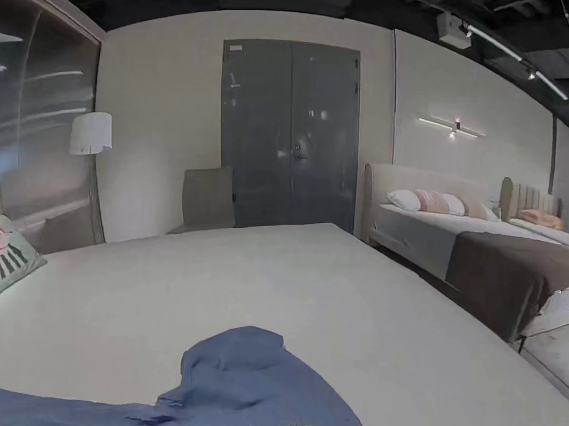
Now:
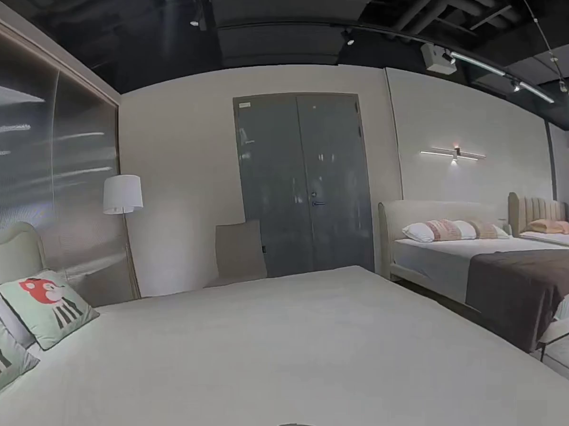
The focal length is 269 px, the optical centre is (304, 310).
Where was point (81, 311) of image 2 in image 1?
[26, 258]
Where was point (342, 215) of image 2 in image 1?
[325, 172]
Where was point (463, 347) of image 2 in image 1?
[446, 337]
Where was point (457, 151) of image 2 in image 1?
[457, 125]
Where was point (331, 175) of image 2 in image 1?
[318, 129]
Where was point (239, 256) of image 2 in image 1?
[208, 204]
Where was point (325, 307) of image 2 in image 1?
[283, 266]
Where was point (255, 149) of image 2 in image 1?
[241, 94]
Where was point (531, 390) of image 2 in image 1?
[529, 411]
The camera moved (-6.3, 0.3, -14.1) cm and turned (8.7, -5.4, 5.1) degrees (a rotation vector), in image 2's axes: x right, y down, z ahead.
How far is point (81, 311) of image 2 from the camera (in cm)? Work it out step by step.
In image 1: (26, 258)
Lens distortion: too large to triangulate
Estimated depth ≈ 101.2 cm
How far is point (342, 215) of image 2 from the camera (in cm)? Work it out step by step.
In image 1: (325, 172)
Lens distortion: too large to triangulate
Estimated depth ≈ 297.7 cm
